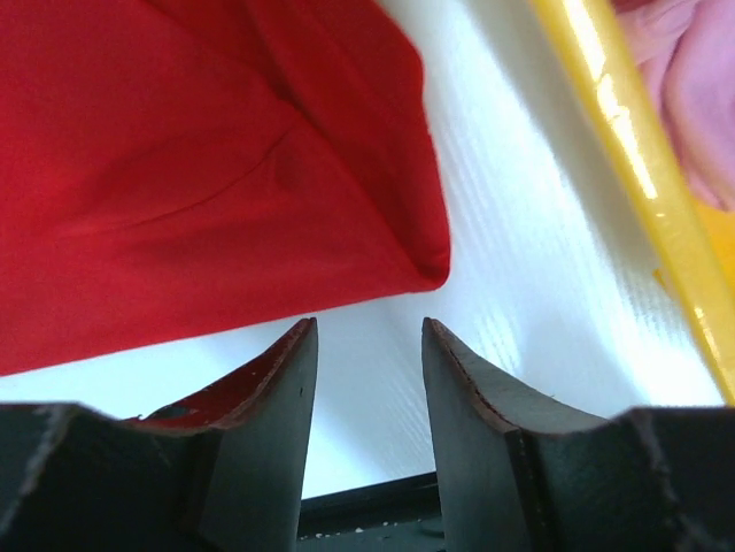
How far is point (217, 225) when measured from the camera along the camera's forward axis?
194mm

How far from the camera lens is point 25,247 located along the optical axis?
8.59 inches

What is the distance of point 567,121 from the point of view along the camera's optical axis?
0.160 m

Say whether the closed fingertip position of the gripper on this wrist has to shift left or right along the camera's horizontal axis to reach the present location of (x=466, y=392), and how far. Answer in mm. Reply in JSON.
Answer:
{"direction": "right", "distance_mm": 20}

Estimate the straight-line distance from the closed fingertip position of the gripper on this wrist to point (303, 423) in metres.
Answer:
0.042

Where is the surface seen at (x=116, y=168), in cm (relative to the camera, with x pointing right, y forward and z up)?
(-10.7, 19.0, 4.2)

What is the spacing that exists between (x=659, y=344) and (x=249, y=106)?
0.670ft

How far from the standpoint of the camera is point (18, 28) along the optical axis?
0.536 feet

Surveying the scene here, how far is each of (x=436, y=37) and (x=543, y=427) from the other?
136mm

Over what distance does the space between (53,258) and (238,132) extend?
0.124 m

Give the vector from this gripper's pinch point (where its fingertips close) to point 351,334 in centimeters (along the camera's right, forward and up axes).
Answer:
(-0.6, 6.9, -1.6)

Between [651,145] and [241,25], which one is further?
[241,25]

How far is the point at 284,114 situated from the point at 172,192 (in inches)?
2.46

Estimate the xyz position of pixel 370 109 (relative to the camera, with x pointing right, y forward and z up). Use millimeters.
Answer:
(1, 161, 57)

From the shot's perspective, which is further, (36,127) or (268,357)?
(36,127)

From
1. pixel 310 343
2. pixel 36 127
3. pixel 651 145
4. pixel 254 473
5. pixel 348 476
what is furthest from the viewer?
pixel 348 476

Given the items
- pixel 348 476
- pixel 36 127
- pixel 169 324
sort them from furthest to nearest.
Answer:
pixel 348 476, pixel 169 324, pixel 36 127

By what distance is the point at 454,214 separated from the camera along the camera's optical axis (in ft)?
0.599

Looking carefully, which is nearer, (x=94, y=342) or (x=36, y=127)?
(x=36, y=127)

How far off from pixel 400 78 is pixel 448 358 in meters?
0.101

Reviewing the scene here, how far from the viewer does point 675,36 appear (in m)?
0.110

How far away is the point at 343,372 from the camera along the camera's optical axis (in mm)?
232

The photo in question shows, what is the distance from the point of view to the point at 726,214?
14.7 cm

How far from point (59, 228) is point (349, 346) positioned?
0.148 meters

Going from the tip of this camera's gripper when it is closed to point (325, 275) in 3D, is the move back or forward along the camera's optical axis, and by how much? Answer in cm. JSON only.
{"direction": "forward", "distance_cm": 4.6}

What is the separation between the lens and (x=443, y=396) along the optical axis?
0.346ft

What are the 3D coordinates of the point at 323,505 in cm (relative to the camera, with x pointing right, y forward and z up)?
(-3.0, 29.5, -16.0)
